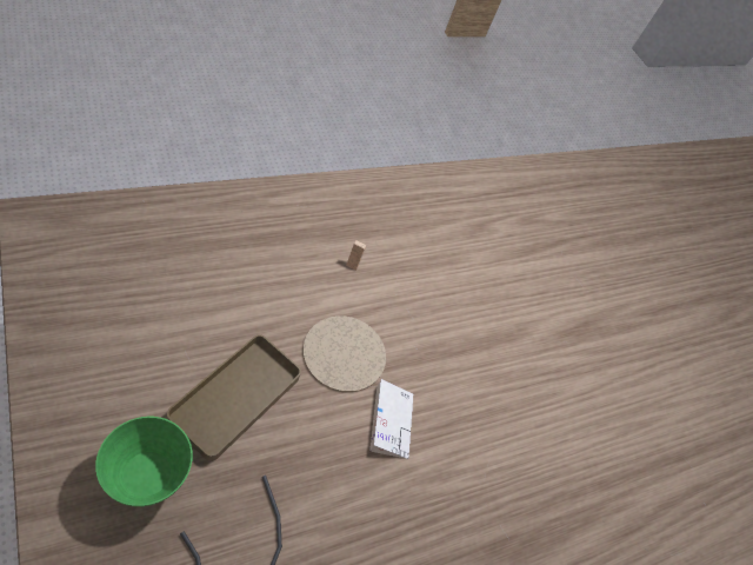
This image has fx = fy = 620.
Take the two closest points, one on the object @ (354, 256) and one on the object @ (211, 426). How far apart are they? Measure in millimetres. 167 mm
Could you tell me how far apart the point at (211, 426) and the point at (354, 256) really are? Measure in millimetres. 287 mm
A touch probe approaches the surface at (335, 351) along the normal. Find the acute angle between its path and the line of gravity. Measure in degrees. 0 degrees
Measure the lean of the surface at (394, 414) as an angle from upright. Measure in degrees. 66 degrees
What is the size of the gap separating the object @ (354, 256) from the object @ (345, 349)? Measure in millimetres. 78 mm
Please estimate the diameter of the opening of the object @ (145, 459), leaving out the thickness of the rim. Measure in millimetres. 84 mm
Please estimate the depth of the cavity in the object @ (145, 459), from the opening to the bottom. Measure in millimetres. 44 mm
